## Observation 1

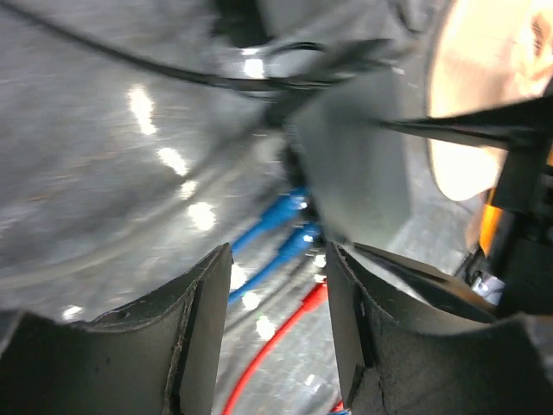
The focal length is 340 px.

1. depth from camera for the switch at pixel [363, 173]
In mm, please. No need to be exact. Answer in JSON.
{"answer_mm": 238}
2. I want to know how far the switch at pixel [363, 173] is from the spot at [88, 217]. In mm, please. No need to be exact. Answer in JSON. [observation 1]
{"answer_mm": 171}
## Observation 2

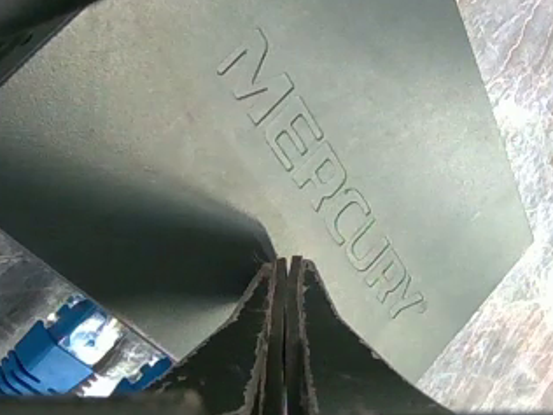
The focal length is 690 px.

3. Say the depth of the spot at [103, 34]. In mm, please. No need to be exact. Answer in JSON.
{"answer_mm": 104}
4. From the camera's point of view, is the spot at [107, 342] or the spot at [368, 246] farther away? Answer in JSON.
{"answer": "spot at [368, 246]"}
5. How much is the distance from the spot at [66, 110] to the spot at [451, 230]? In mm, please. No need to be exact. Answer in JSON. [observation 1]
{"answer_mm": 473}
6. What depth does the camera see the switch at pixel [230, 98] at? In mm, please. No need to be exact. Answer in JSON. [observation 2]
{"answer_mm": 124}
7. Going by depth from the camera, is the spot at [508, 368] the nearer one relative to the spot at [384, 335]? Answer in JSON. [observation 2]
{"answer": false}
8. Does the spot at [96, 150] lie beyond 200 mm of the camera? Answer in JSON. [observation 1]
{"answer": false}
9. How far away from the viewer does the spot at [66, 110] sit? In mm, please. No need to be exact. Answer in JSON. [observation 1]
{"answer_mm": 131}
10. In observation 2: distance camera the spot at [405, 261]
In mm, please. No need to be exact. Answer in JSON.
{"answer_mm": 181}
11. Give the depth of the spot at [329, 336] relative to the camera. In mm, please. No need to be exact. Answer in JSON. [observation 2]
{"answer_mm": 100}
